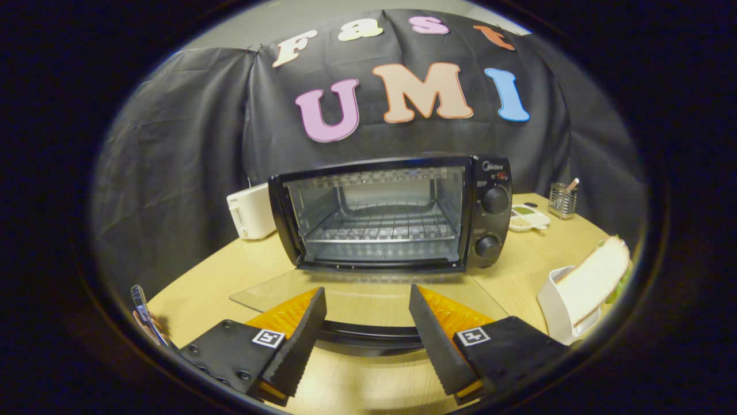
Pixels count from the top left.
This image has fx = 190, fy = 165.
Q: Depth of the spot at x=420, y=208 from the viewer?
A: 45.4 cm
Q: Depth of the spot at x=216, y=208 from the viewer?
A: 63.6 cm
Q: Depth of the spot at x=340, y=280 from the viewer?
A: 29.1 cm
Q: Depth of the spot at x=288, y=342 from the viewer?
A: 6.2 cm
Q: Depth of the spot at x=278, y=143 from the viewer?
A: 73.1 cm
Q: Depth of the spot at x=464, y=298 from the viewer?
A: 21.8 cm
